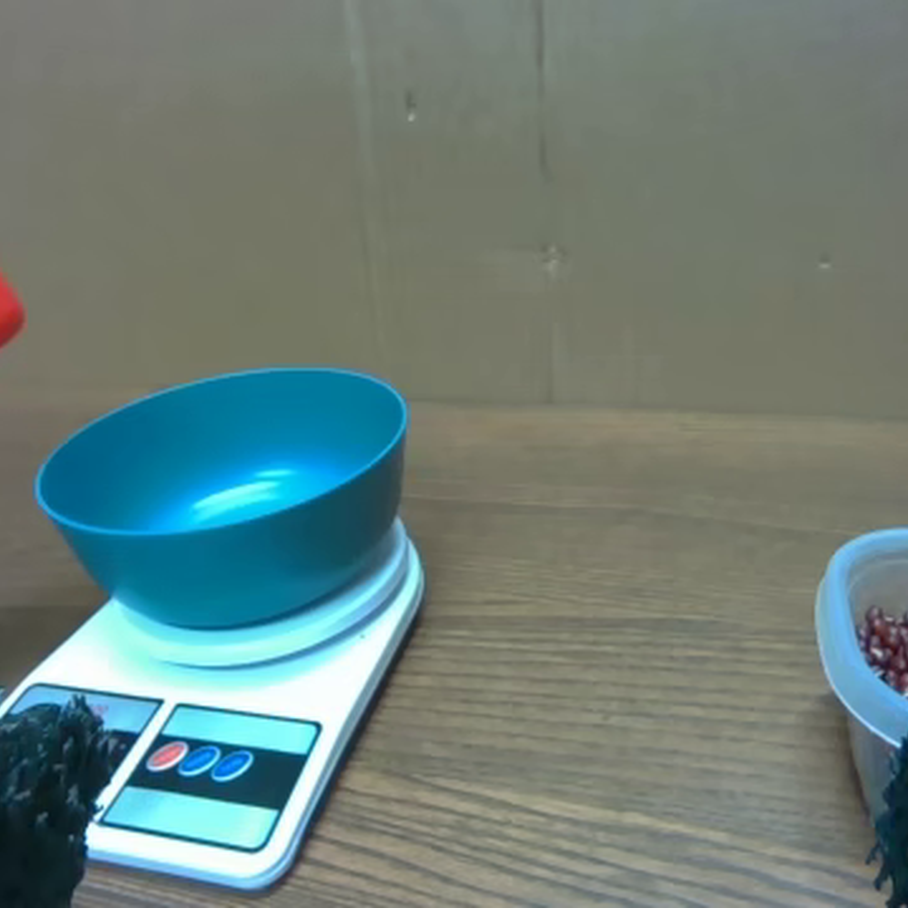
Which should be considered farther from the gripper's fingertips, the white scale near x=240, y=704 or the bright blue bowl near x=218, y=495?
a) the bright blue bowl b) the white scale
a) the bright blue bowl

Hey, is the red button more than 5.4 inches away from the gripper's fingertips if you measure in a straight line?
a) Yes b) No
a) Yes

